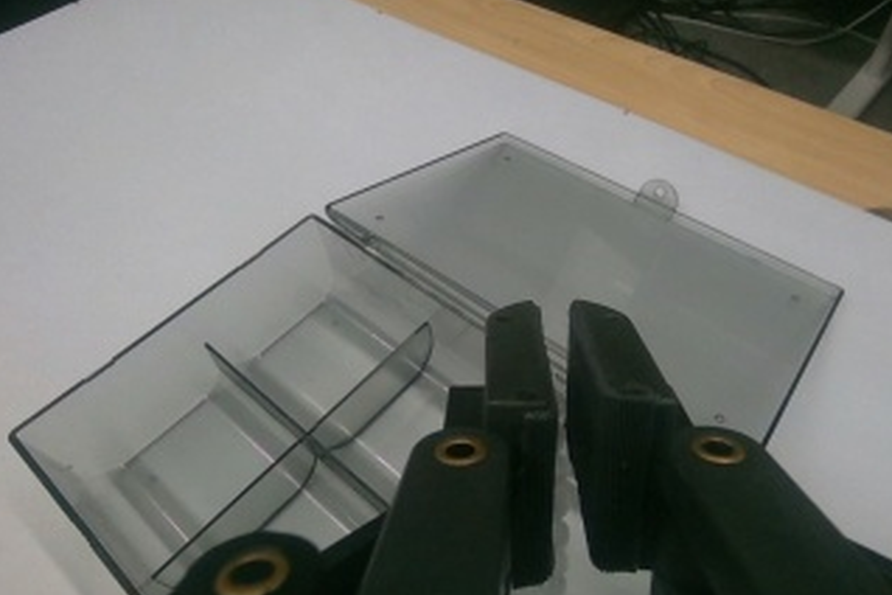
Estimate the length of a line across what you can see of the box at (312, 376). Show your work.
Physical span ≈ 29.0 cm
Edge pixels: (26, 458), (760, 250)
Span in the image = √((760 − 26)² + (458 − 250)²) = 763 px
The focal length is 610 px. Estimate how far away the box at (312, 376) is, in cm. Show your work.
Distance from the camera = focal length × physical span ÷ span in the image = 610 × 29.0 ÷ 763 = 23.2 cm
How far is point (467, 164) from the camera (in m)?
0.326
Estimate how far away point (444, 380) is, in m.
0.240
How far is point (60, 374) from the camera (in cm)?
25.5
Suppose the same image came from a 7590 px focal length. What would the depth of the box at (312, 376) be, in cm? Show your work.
Distance from the camera = focal length × physical span ÷ span in the image = 7590 × 29.0 ÷ 763 = 288.5 cm
